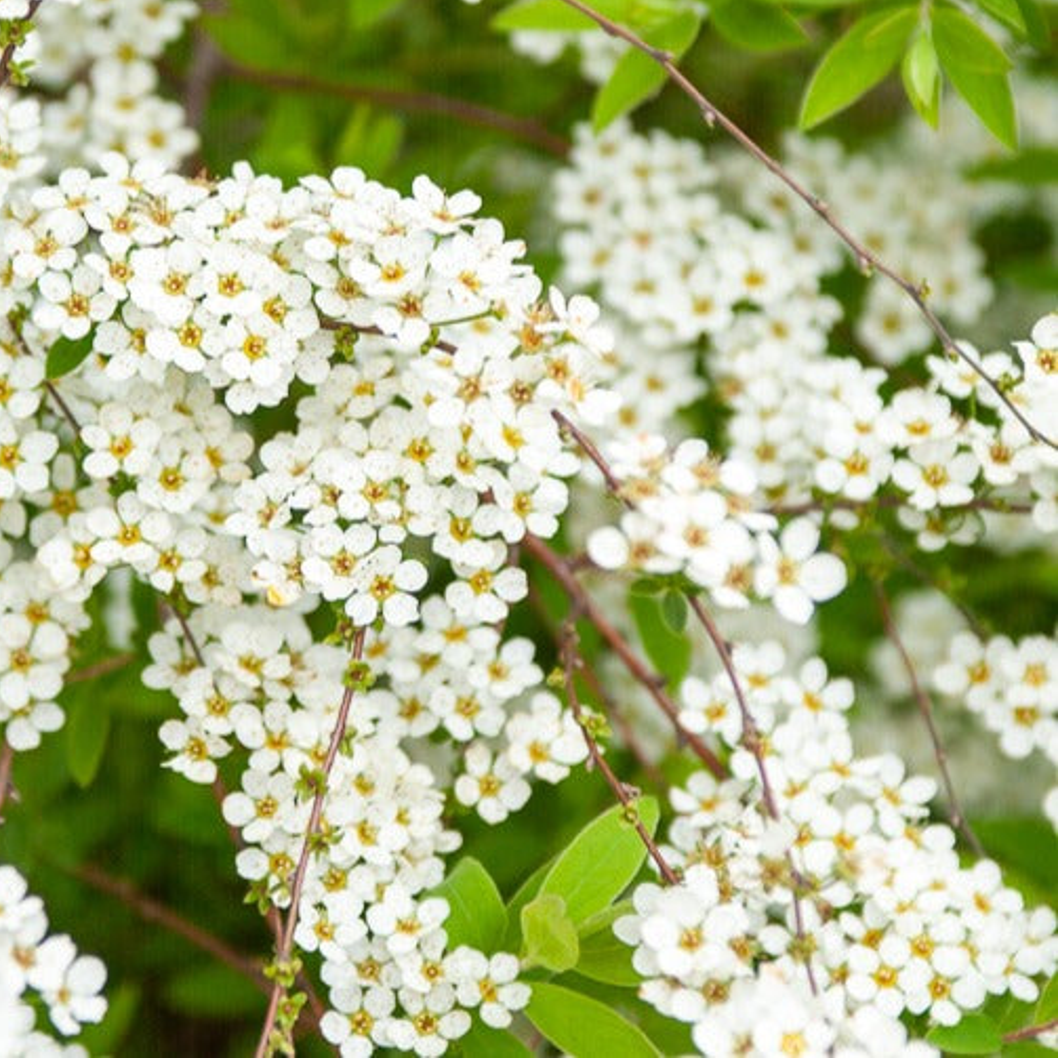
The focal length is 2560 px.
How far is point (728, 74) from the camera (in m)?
0.499
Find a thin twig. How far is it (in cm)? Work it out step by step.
Location: (764, 781)
Edge pixels: (697, 596), (815, 991)
Span in pixels = sqrt((815 - 697)**2 + (991 - 596)**2) = 412 px
Real span ~ 5.2 cm
Distance = focal length * real span / span in pixels = 2560 * 5.2 / 412 = 32.3 cm
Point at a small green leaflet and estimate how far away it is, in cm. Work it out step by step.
Location: (600, 861)
Edge pixels: (564, 901), (653, 798)
Span in pixels = sqrt((653 - 564)**2 + (901 - 798)**2) = 136 px
Real span ~ 1.7 cm
Distance = focal length * real span / span in pixels = 2560 * 1.7 / 136 = 32.0 cm
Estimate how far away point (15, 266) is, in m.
0.331
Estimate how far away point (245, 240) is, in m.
0.328
